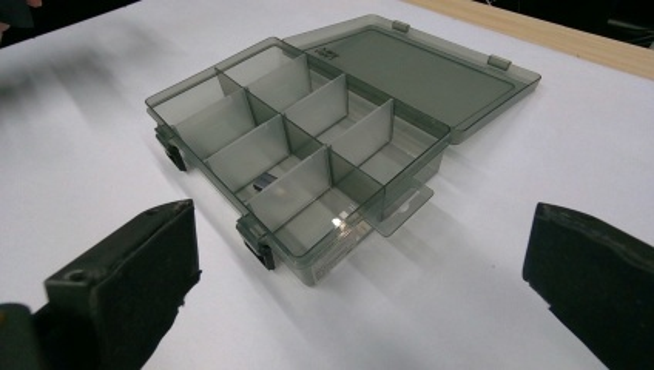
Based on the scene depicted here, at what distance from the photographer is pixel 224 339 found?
0.18 meters

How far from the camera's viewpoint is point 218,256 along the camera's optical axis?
218 millimetres

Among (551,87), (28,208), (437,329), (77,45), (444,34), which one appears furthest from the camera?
(77,45)

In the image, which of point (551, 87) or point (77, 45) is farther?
point (77, 45)

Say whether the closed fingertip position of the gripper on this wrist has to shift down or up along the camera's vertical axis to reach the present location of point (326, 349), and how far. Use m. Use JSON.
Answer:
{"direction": "down", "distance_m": 0.080}

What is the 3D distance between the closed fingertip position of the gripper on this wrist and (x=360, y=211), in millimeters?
70

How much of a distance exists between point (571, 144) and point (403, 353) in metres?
0.20

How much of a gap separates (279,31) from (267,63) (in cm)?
12.3

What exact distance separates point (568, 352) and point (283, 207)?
0.17 meters

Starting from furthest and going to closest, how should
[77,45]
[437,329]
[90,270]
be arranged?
[77,45] > [437,329] > [90,270]

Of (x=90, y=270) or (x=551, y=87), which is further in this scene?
(x=551, y=87)

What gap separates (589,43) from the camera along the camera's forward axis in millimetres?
325

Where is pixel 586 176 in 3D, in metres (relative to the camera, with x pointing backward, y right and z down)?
(-0.227, 0.178, -0.006)

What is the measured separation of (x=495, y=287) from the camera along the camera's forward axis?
0.19 meters

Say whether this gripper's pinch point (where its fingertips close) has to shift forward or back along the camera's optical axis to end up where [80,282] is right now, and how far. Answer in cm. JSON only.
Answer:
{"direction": "back", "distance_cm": 5.9}

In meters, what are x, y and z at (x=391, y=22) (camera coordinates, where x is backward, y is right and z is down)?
(-0.377, 0.073, -0.183)

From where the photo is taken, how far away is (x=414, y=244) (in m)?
0.21

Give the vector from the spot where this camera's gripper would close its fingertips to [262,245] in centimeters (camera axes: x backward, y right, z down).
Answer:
(-7.4, -4.4, 2.8)

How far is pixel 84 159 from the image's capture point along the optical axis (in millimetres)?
293

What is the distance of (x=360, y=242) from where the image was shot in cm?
21.2

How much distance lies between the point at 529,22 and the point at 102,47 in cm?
51.9

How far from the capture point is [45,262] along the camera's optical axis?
22.7 centimetres

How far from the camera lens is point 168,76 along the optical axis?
0.37 metres

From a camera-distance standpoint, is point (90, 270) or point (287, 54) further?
point (287, 54)

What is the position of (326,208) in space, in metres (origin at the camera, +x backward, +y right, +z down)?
(-0.231, 0.000, 0.017)

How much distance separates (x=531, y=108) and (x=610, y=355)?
25.6cm

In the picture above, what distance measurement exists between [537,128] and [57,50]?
567 mm
